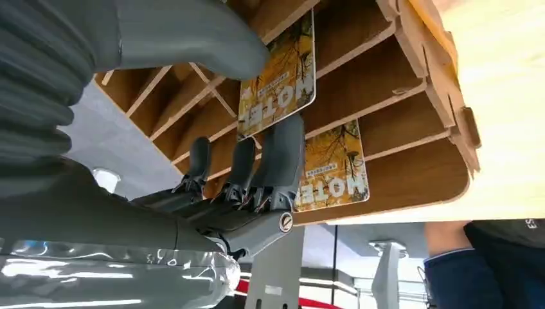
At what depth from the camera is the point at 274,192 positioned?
12.6 cm

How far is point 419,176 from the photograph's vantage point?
6.30 inches

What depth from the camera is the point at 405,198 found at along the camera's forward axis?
0.522ft
